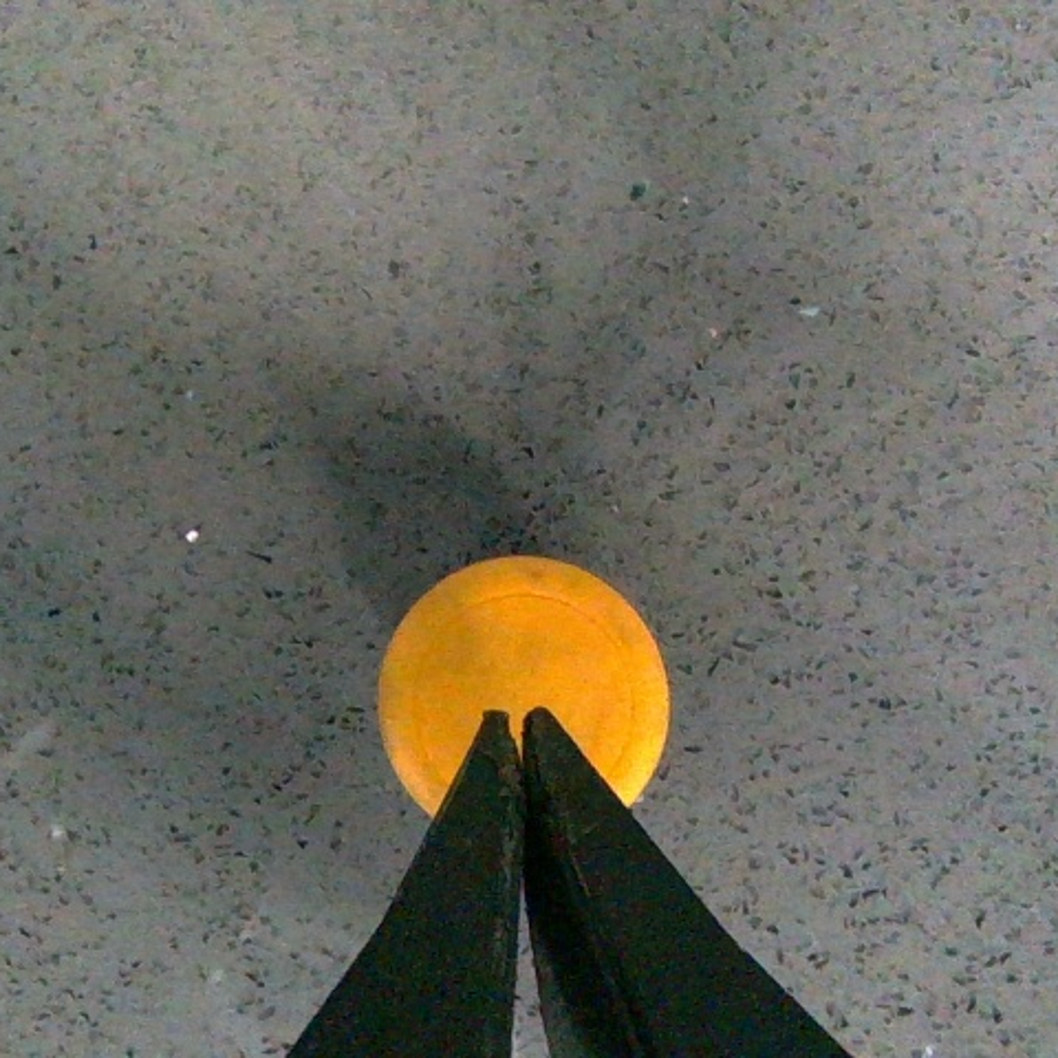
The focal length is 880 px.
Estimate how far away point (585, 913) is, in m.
0.070
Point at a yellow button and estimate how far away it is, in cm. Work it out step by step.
Location: (514, 638)
Opposite edges: (380, 691), (664, 675)
Size in the image = sqrt((664 - 380)**2 + (691 - 675)**2) = 284 px
Real size ~ 3.7 cm
Distance from the camera = focal length * real size / size in the image = 880 * 3.7 / 284 = 11.5 cm
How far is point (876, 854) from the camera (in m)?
0.176
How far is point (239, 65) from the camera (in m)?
0.205
